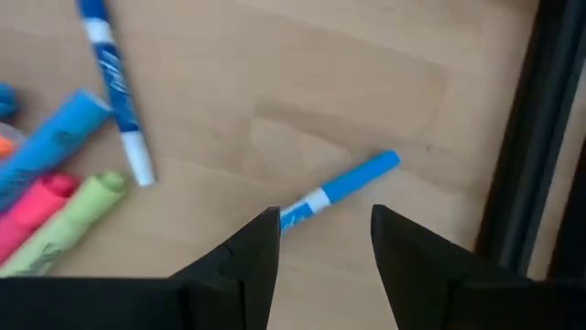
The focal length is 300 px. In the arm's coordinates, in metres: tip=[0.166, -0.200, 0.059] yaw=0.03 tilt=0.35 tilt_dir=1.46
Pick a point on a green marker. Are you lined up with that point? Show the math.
Green marker: at (101, 192)
Going straight down, the gripper lands at: (309, 199)
Gap right in the image ≈ -0.107 m
Gap up in the image ≈ 0.005 m
Image right, in the arm's axes = (cos(yaw), sin(yaw)) = (cos(0.03), sin(0.03)) = (1.000, 0.030)
Image up, in the arm's axes = (-sin(yaw), cos(yaw)) = (-0.030, 1.000)
Move = gap right × image right + gap up × image up = -0.107 × (1.000, 0.030) + 0.005 × (-0.030, 1.000) = (-0.107, 0.002) m
New position = tip + move = (0.166, -0.200) + (-0.107, 0.002) = (0.059, -0.198) m
Length of the move = √((-0.107)² + 0.002²) = 0.107 m
Lined up (within 0.02 m)? 0.107 ≥ 0.02, so no
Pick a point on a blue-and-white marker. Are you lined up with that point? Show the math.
Blue-and-white marker: at (96, 31)
Going straight down, the gripper lands at: (309, 199)
Gap right in the image ≈ -0.110 m
Gap up in the image ≈ 0.087 m
Image right, in the arm's axes = (cos(yaw), sin(yaw)) = (cos(0.03), sin(0.03)) = (1.000, 0.030)
Image up, in the arm's axes = (-sin(yaw), cos(yaw)) = (-0.030, 1.000)
Move = gap right × image right + gap up × image up = -0.110 × (1.000, 0.030) + 0.087 × (-0.030, 1.000) = (-0.113, 0.084) m
New position = tip + move = (0.166, -0.200) + (-0.113, 0.084) = (0.053, -0.116) m
Length of the move = √((-0.113)² + 0.084²) = 0.141 m
Lined up (within 0.02 m)? 0.141 ≥ 0.02, so no
